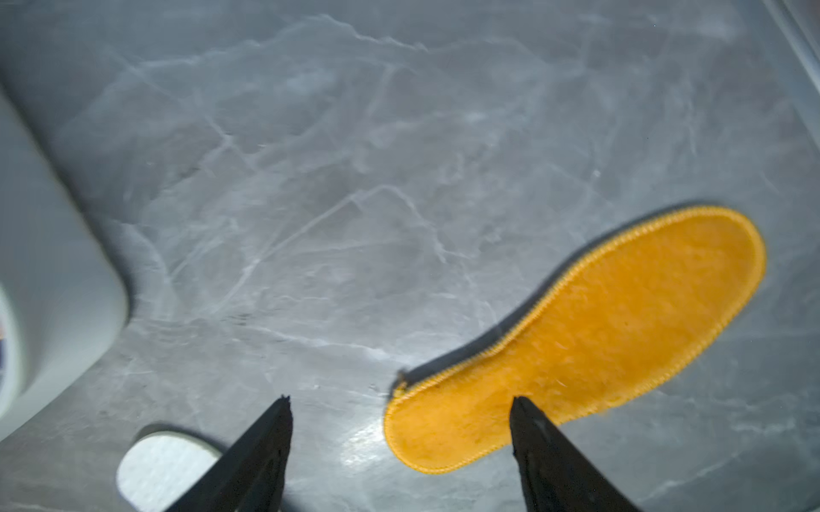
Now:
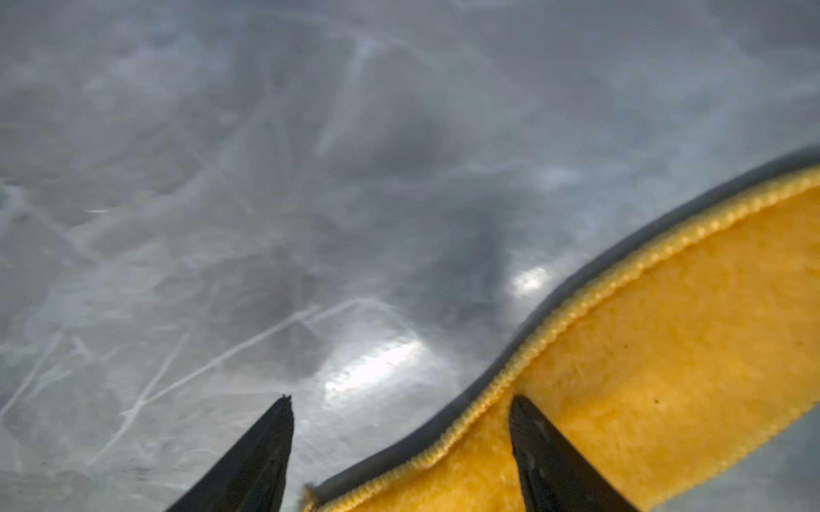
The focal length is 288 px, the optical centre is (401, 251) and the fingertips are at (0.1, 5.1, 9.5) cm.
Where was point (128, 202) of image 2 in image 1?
[279, 140]
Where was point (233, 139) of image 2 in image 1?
[331, 109]
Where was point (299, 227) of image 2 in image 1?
[356, 147]
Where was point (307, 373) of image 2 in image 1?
[353, 234]
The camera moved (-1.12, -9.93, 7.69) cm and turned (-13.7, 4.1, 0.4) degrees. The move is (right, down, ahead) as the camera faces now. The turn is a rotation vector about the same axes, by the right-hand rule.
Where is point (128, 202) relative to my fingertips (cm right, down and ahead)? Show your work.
Match in image 1: (279, 140)
Lens distortion: small, but non-square pixels can throw off triangulation
Depth by eye ≈ 8.9 cm
Right of the camera = (x − centre x) × depth ÷ focal length = (128 − 401) × 8.9 ÷ 288 = -8.4 cm
Down from the camera = (y − centre y) × depth ÷ focal length = (202 − 251) × 8.9 ÷ 288 = -1.5 cm
Offset = (right, down, depth) − fingertips = (-8.4, -1.5, 8.9) − (0.1, 5.1, 9.5) = (-8.5, -6.6, -0.6) cm
If I closed now, would that point be between the fingertips? no
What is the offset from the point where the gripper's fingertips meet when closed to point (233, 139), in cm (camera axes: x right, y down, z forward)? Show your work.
Match in image 1: (331, 109)
Lens distortion: small, but non-square pixels can throw off triangulation
Depth by eye ≈ 8.2 cm
Right of the camera ≈ -4.8 cm
Down from the camera ≈ -3.0 cm
Offset = (right, down, depth) − fingertips = (-4.8, -3.0, 8.2) − (0.1, 5.1, 9.5) = (-4.9, -8.1, -1.3) cm
If I closed now, would that point be between the fingertips? no
